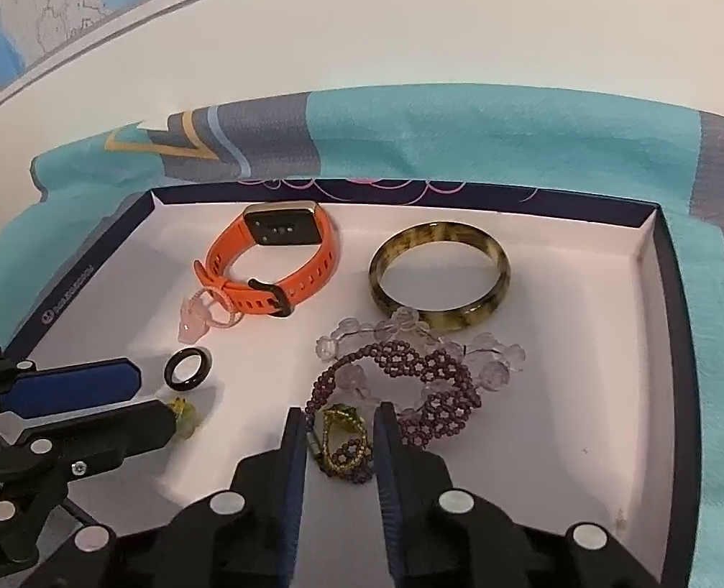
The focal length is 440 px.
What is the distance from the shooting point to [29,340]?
0.194 metres

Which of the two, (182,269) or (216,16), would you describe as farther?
(216,16)

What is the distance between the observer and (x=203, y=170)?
0.359 meters

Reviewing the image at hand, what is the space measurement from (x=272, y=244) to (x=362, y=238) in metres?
0.051

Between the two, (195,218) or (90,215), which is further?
(90,215)

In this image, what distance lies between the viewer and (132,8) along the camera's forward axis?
0.902 ft

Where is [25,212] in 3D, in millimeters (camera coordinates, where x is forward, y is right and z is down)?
(422, -413, -107)

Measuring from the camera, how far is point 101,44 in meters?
0.312

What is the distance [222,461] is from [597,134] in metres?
0.253

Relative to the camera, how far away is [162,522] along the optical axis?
0.135 metres

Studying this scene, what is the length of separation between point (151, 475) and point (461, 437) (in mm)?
120

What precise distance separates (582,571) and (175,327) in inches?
8.01

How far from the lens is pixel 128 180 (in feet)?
1.288

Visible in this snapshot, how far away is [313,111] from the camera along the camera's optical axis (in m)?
0.281

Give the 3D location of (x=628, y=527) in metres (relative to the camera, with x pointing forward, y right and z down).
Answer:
(0.104, 0.084, 0.070)

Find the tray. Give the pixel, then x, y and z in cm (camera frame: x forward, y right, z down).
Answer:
(651,275), at (15.7, 12.2, -0.9)

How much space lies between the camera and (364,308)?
190 millimetres

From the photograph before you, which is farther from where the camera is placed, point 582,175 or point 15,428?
point 582,175
